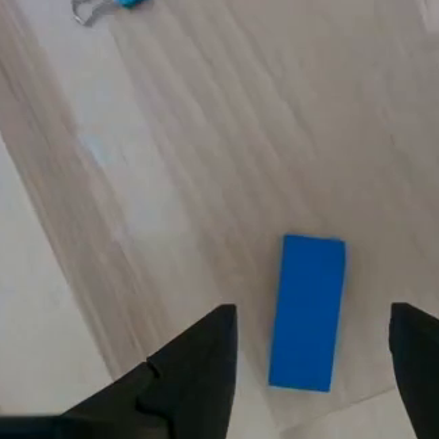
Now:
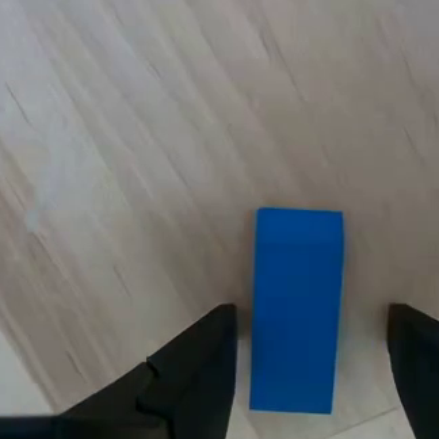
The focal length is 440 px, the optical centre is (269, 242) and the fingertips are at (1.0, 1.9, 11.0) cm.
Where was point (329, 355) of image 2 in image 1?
[330, 343]
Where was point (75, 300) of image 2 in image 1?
[141, 294]
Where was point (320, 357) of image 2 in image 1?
[324, 340]
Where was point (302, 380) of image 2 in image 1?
[308, 362]
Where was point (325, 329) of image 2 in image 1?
[329, 319]
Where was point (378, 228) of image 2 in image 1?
[369, 253]
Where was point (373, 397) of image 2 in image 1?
[362, 381]
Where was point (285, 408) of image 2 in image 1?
[294, 385]
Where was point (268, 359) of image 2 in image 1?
[285, 342]
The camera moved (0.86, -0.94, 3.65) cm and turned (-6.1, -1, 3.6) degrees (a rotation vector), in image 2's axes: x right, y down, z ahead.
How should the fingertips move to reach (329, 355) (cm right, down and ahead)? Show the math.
In image 1: (330, 343)
Lens distortion: small
Corrected for the turn = (330, 343) rotated by (6.1, 1, -3.6) degrees = (341, 291)
Shift in y = 291 - 355 = -64 px
Pixels from centre = 291 - 242 = 49 px
Depth = (focal length * move down - pixels from centre * move ahead) / shift = (440 * (-0.94) - 49 * 3.65) / (-64) = (-413.6 - 178.85) / (-64) = -592.45 / (-64) = 9.3 cm
Right of the camera = (x - centre x) * depth / focal length = (329 - 269) * 9.3 / 440 = 1.3 cm
Down from the camera = (y - centre y) * depth / focal length = (355 - 242) * 9.3 / 440 = 2.4 cm
From the fingertips = (right, down, depth) - fingertips = (1.3, 2.4, 9.3) - (1.0, 1.9, 11.0) = (0.3, 0.5, -1.7) cm
Is that point where the fingertips would close? yes
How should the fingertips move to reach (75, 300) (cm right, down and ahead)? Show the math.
In image 1: (141, 294)
Lens distortion: small
Corrected for the turn = (141, 294) rotated by (6.1, 1, -3.6) degrees = (152, 254)
Shift in x = 152 - 75 = 77 px
Pixels from centre = 152 - 269 = -117 px
Depth = (focal length * move right - pixels from centre * move ahead) / shift = (440 * 0.86 - (-117) * 3.65) / 77 = (378.4 - (-427.05)) / 77 = 805.45 / 77 = 10.5 cm
Right of the camera = (x - centre x) * depth / focal length = (75 - 269) * 10.5 / 440 = -4.6 cm
Down from the camera = (y - centre y) * depth / focal length = (300 - 242) * 10.5 / 440 = 1.4 cm
From the fingertips = (right, down, depth) - fingertips = (-4.6, 1.4, 10.5) - (1.0, 1.9, 11.0) = (-5.6, -0.5, -0.5) cm
Is that point where the fingertips would close? no
